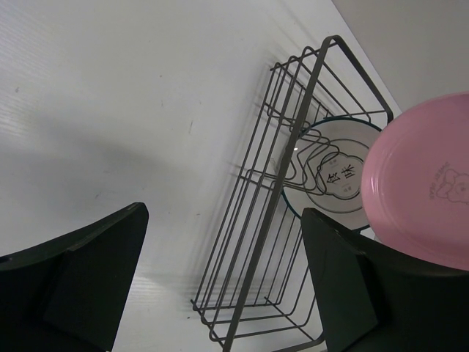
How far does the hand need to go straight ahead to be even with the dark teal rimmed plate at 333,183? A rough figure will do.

20 cm

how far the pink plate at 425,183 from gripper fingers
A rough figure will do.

30 cm

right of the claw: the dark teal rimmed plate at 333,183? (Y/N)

Y

